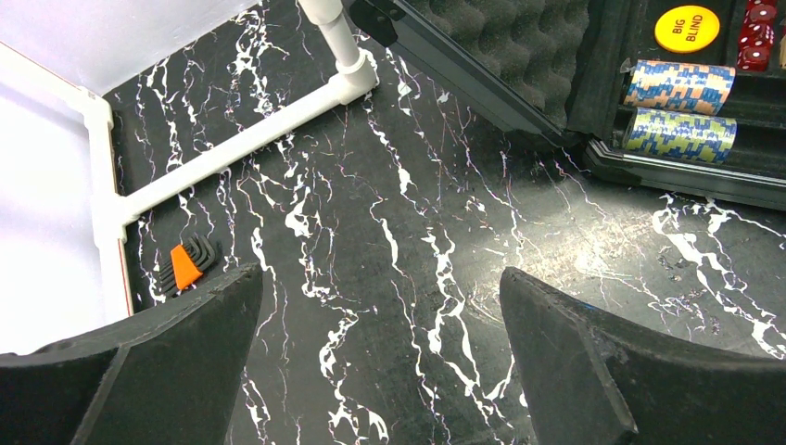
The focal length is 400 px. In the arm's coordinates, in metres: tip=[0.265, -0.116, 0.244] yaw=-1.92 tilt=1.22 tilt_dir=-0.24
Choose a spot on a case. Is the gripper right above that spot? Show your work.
Case: at (533, 57)
Going straight down, the gripper lands at: (457, 326)
Error right in the image ≈ 0.082 m
Error up in the image ≈ 0.193 m
Image right, in the arm's axes = (cos(yaw), sin(yaw)) = (cos(-1.92), sin(-1.92)) = (-0.342, -0.940)
Image up, in the arm's axes = (-sin(yaw), cos(yaw)) = (0.940, -0.342)
Move = error right × image right + error up × image up = 0.082 × (-0.342, -0.940) + 0.193 × (0.940, -0.342) = (0.153, -0.143) m
New position = tip + move = (0.265, -0.116) + (0.153, -0.143) = (0.418, -0.259) m
Distance to move = √(0.153² + (-0.143)²) = 0.209 m
Lined up (within 0.02 m)? 0.209 ≥ 0.02, so no
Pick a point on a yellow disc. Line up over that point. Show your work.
Yellow disc: at (689, 25)
Going straight down, the gripper lands at: (457, 326)
Error right in the image ≈ 0.226 m
Error up in the image ≈ 0.257 m
Image right, in the arm's axes = (cos(yaw), sin(yaw)) = (cos(-1.92), sin(-1.92)) = (-0.342, -0.940)
Image up, in the arm's axes = (-sin(yaw), cos(yaw)) = (0.940, -0.342)
Move = error right × image right + error up × image up = 0.226 × (-0.342, -0.940) + 0.257 × (0.940, -0.342) = (0.164, -0.300) m
New position = tip + move = (0.265, -0.116) + (0.164, -0.300) = (0.429, -0.416) m
Distance to move = √(0.164² + (-0.300)²) = 0.342 m
Lined up already (within 0.02 m)? 0.342 ≥ 0.02, so no
